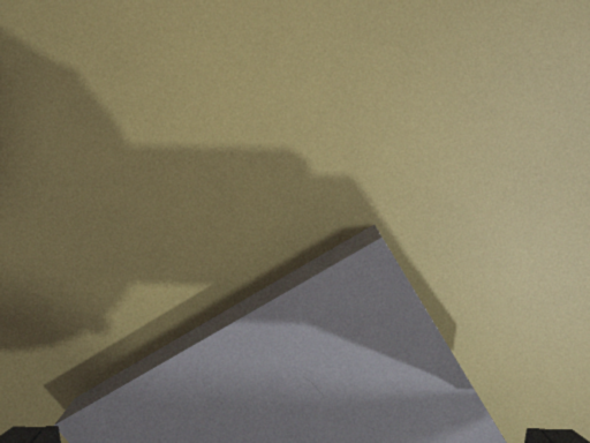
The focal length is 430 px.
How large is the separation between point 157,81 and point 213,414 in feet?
0.225

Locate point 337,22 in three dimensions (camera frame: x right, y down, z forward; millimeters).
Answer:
(8, -36, 79)

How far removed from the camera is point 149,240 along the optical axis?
0.299 feet

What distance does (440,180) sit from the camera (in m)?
0.086

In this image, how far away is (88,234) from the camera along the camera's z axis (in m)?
0.091

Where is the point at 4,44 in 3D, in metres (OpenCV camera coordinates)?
(-0.055, -0.033, 0.081)

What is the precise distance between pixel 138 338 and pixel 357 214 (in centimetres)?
5.6

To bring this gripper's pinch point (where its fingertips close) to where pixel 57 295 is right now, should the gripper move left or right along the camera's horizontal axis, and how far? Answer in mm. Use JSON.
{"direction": "left", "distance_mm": 52}

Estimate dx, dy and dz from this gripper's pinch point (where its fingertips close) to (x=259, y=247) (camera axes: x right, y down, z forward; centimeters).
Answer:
(-0.7, -3.3, 1.4)

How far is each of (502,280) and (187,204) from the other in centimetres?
6.8

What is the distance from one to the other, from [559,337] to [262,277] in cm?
6.6

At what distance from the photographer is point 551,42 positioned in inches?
3.10

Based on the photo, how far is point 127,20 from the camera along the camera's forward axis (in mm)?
80

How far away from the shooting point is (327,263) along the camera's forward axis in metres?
0.084

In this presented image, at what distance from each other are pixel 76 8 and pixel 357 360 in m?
0.085

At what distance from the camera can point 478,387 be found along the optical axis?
9.8cm

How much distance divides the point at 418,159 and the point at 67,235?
0.243 ft

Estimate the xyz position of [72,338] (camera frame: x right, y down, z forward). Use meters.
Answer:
(-0.050, 0.026, 0.098)

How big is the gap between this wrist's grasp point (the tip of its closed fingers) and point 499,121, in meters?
0.070

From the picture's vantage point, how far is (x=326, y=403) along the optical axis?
90 millimetres

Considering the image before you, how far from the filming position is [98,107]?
0.084 m
